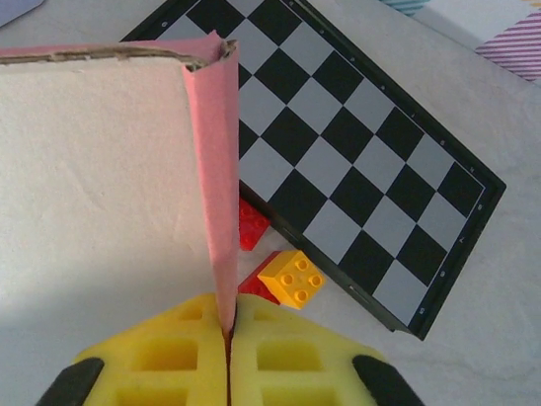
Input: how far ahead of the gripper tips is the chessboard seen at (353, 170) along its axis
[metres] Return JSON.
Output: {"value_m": 0.241}
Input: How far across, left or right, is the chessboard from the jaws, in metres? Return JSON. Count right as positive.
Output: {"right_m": 0.116}
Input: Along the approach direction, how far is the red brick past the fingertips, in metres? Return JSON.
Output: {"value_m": 0.210}
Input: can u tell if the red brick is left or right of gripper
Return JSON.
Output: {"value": "right"}
